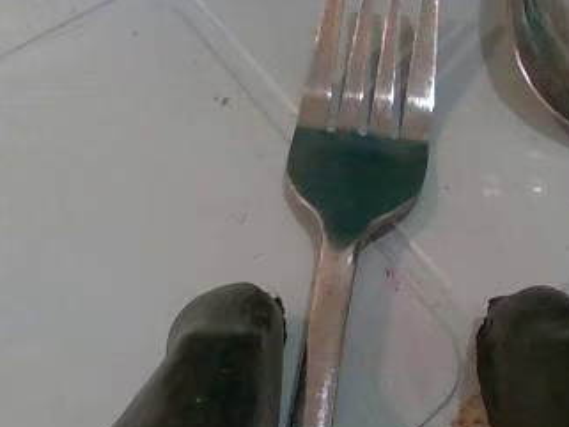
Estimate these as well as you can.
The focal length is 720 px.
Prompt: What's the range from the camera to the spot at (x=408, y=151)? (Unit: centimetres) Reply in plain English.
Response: From where the picture was taken, the spot at (x=408, y=151) is about 11.7 cm away.

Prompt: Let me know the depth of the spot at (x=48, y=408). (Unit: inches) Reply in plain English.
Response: Measured from the camera, the spot at (x=48, y=408) is 3.8 in away.

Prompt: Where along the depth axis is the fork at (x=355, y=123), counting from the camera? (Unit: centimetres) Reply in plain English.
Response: The z-distance from the camera to the fork at (x=355, y=123) is 12.0 cm.

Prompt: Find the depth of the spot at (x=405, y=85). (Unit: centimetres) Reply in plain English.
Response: The z-distance from the camera to the spot at (x=405, y=85) is 12.5 cm.

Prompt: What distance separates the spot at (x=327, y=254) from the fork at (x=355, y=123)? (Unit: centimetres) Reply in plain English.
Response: The real-world distance between the spot at (x=327, y=254) and the fork at (x=355, y=123) is approximately 2.6 cm.

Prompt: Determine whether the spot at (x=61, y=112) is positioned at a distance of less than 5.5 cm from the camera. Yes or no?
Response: No

